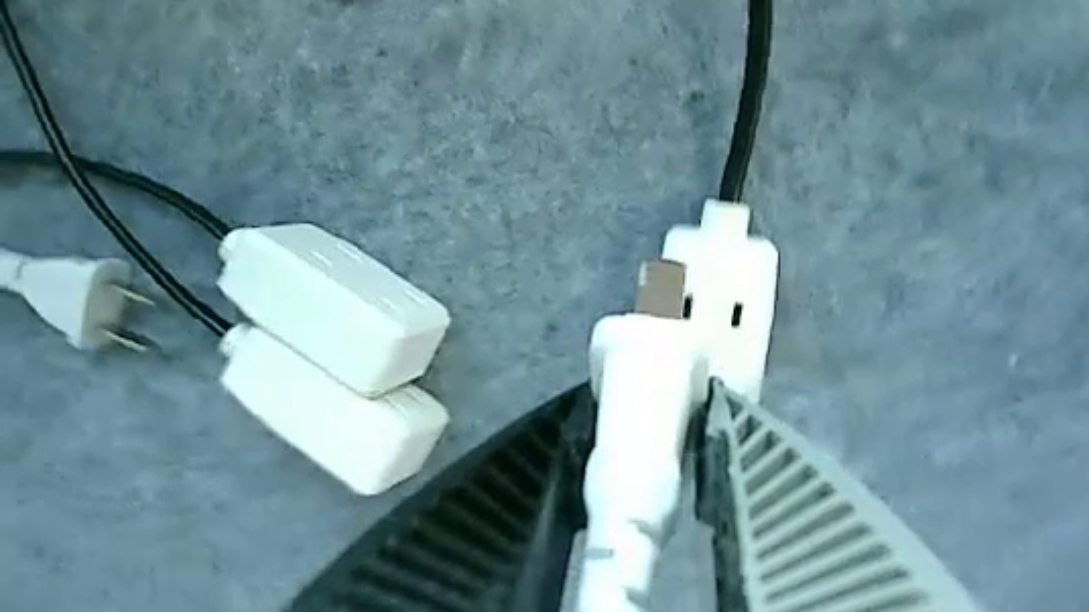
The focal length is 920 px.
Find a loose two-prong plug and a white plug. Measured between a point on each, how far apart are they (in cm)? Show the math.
Loose two-prong plug: at (72, 299), depth: about 23.2 cm
White plug: at (632, 478), depth: about 11.6 cm
Gap across the image: about 14.4 cm
Depth gap = 23.2 - 11.6 = 11.6 cm
Distance = sqrt(gap across the image^2 + depth gap^2) = sqrt(14.4^2 + 11.6^2) = 18.5 cm
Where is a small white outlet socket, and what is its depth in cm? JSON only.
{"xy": [736, 295], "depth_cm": 21.4}
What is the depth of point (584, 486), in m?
0.119
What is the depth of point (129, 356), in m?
0.243
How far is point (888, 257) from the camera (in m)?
0.232
